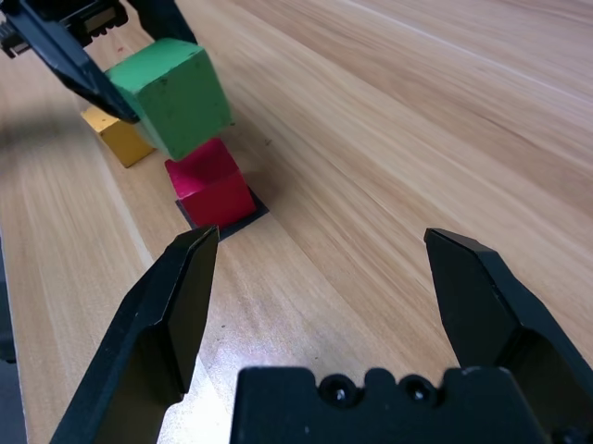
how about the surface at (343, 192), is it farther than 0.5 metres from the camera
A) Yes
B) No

B)

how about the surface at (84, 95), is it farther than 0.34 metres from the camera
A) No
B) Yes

A)

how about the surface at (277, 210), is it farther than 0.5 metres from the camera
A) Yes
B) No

B)

